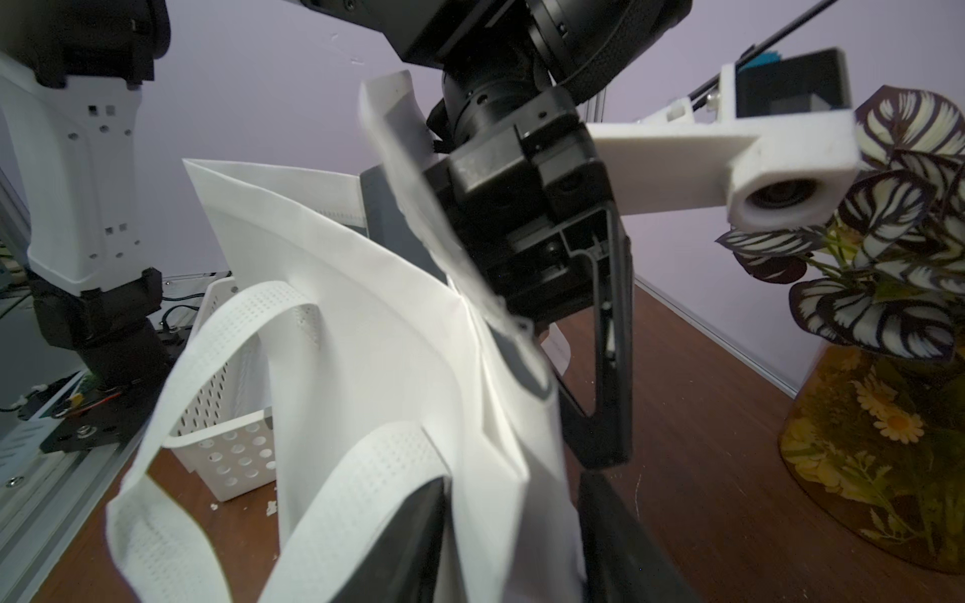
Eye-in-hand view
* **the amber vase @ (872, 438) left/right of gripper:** right
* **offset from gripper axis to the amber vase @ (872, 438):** 28 centimeters to the right and 11 centimeters down
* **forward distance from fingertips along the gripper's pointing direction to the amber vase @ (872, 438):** 13 centimeters
